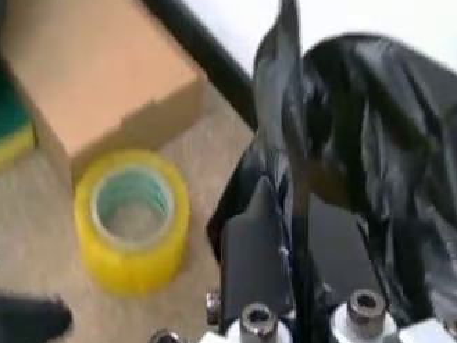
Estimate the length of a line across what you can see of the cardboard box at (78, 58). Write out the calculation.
True size ≈ 19.2 cm
Endpoints: (18, 86), (158, 21)
Size in pixels = √((158 - 18)² + (86 - 21)²) = 154 px
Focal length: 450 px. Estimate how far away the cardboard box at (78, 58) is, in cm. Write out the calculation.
Distance from the camera = focal length × true size / size in pixels = 450 × 19.2 / 154 = 56.1 cm
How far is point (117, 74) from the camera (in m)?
0.544
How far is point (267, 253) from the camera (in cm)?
10.6
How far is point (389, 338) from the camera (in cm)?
8.1
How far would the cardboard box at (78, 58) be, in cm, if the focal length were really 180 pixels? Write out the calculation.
Distance from the camera = focal length × true size / size in pixels = 180 × 19.2 / 154 = 22.4 cm
